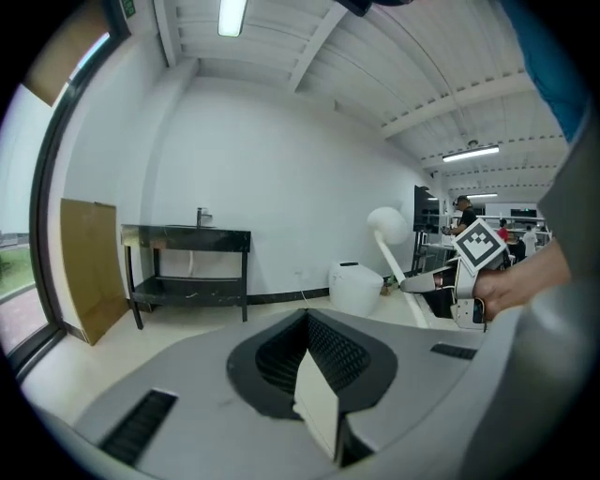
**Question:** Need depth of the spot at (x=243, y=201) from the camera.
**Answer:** 142.7 cm

